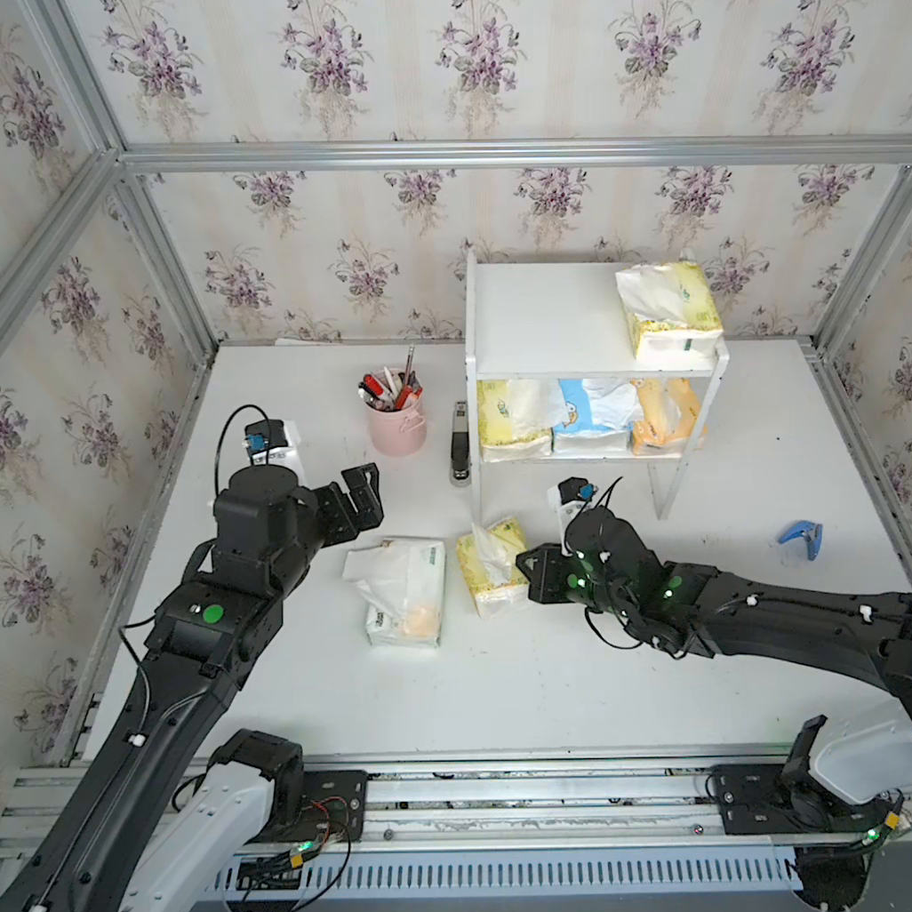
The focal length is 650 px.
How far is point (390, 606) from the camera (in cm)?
84.6
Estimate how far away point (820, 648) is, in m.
0.509
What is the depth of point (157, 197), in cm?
101.7
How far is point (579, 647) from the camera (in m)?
0.863
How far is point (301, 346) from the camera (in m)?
1.240
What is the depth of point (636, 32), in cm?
87.4
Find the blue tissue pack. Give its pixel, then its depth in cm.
(580, 433), 83.5 cm
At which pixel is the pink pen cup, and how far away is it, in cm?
(396, 433), 100.9 cm
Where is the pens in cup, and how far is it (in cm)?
(388, 392), 102.3 cm
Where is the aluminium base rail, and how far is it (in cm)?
(462, 828), 73.4 cm
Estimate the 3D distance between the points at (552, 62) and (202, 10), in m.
0.460
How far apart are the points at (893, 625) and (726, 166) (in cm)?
76.9
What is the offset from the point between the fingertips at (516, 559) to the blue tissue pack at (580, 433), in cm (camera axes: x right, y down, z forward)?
8.3, -16.5, -1.2
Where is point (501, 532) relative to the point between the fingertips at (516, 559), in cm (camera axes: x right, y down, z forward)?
-1.8, -2.9, 3.7
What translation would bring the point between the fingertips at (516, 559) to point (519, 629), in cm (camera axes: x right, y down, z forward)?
0.6, 10.2, 3.0
